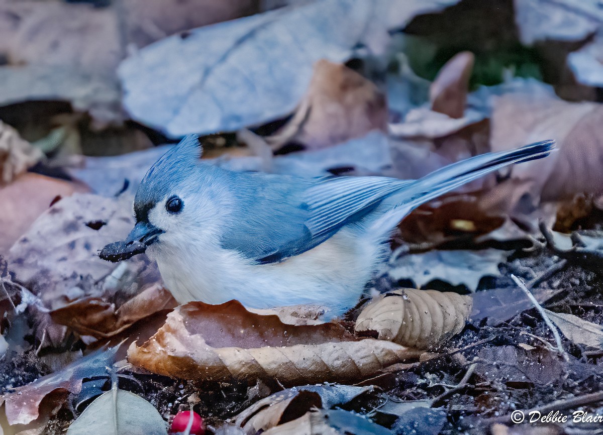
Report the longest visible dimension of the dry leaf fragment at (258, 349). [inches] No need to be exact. 4 in
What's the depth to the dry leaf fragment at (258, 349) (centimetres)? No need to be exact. 25 cm
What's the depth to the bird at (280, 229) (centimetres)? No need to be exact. 27 cm
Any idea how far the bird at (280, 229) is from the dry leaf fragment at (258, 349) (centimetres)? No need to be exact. 4 cm
